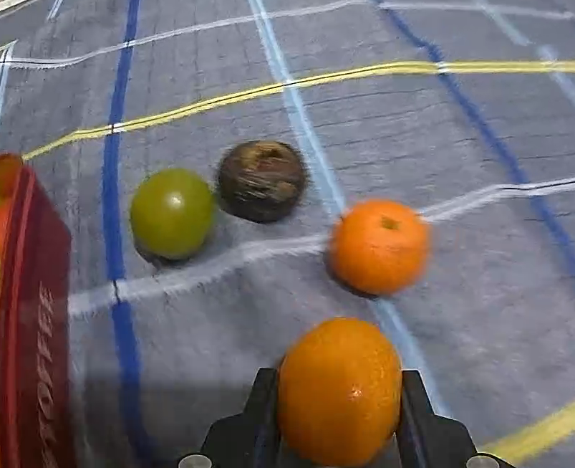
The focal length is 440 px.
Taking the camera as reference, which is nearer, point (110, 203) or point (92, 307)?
point (92, 307)

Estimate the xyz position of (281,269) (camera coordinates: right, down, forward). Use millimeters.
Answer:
(-2, 14, 178)

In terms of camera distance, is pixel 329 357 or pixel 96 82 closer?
pixel 329 357

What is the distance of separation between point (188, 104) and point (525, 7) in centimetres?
33.7

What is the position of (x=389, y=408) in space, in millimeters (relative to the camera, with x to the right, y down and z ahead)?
(23, 41, 94)

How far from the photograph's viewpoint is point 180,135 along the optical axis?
0.749 feet

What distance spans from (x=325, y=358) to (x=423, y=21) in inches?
11.82

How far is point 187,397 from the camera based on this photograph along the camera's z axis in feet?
0.48

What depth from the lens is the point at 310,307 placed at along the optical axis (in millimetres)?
167

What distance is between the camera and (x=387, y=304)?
0.17 m

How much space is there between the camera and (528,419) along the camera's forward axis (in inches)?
5.27

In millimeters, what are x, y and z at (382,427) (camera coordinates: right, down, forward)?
(21, 45, 93)

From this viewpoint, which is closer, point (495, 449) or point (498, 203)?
point (495, 449)

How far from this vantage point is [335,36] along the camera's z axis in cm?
28.7

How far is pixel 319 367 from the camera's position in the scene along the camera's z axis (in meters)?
0.10

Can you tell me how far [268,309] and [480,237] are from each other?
99 mm

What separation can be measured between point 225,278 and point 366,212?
0.06 m

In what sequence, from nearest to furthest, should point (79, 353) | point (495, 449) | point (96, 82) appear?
point (495, 449), point (79, 353), point (96, 82)

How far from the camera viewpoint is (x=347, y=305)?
0.546ft

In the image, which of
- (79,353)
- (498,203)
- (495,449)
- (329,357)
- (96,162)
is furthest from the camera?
(96,162)

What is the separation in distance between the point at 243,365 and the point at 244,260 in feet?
0.15

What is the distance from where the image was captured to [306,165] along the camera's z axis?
211 millimetres

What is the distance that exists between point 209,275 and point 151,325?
0.102 ft
